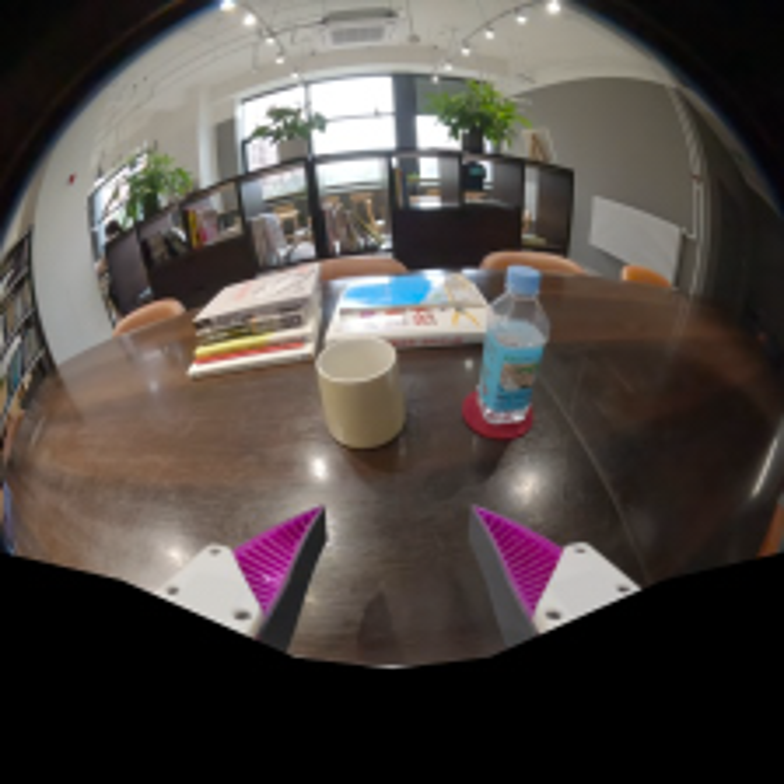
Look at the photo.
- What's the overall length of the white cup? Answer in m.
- The true length of the white cup, not its pixel size, is 0.115 m.
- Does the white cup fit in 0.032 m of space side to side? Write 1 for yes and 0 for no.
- 0
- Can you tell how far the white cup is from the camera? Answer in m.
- By my estimate, the white cup is 0.280 m from the camera.
